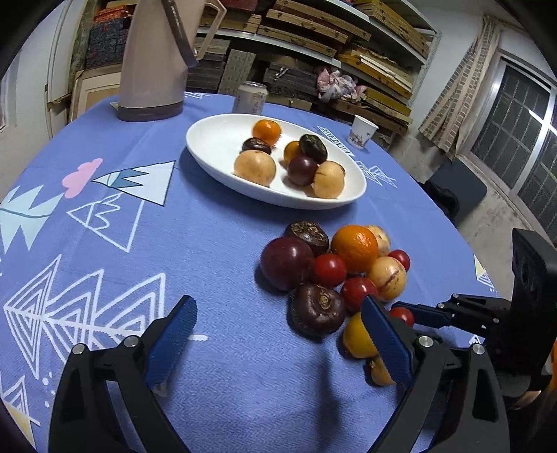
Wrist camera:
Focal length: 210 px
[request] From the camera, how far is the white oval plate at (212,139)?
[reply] Depth: 28.0 centimetres.
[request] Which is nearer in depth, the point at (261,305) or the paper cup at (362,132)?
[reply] The point at (261,305) is closer to the camera.
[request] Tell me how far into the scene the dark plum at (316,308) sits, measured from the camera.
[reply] Close to 13.8 centimetres.
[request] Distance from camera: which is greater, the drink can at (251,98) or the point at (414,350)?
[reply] Probably the drink can at (251,98).
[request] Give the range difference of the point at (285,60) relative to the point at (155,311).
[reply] 91.5 centimetres farther.
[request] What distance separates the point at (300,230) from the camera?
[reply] 18.7 centimetres or so.
